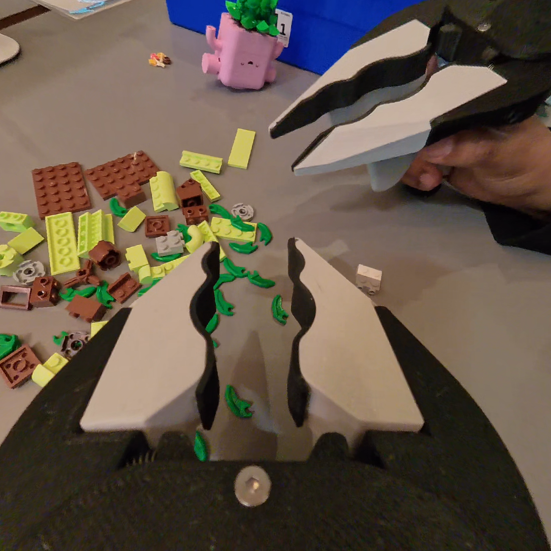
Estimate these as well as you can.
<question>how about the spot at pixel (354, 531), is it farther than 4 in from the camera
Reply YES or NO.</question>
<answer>NO</answer>
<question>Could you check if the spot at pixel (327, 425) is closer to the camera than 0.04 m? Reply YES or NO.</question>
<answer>NO</answer>
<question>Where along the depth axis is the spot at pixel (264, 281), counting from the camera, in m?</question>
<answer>approx. 0.196 m</answer>
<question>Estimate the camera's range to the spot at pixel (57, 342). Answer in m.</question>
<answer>approx. 0.156 m</answer>
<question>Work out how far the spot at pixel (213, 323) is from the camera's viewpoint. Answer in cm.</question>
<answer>approx. 17.6 cm</answer>
